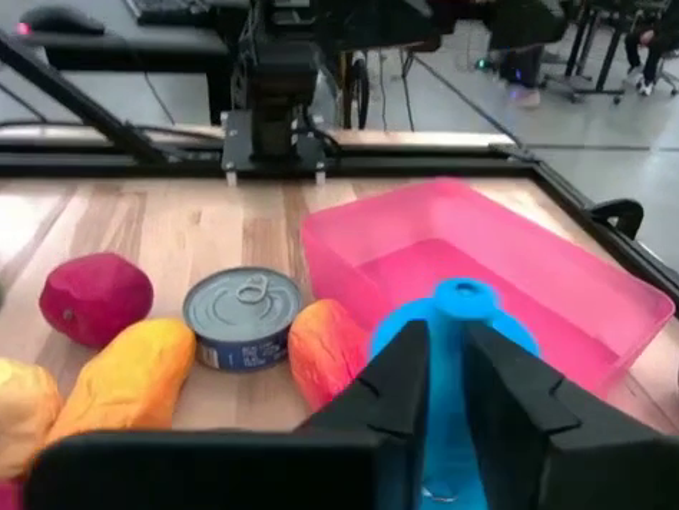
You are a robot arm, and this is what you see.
Would 'it's to the left of the blue bottle @ (463, 301)' be a correct hint for locating the red fruit @ (96, 294) in this photo?
Answer: yes
Starting at the camera, which would the arm touch after the longer straight move, the red fruit @ (96, 294) or the blue bottle @ (463, 301)?
Answer: the red fruit
Is it true that the red fruit @ (96, 294) is anywhere but the right half of the image?
Answer: yes
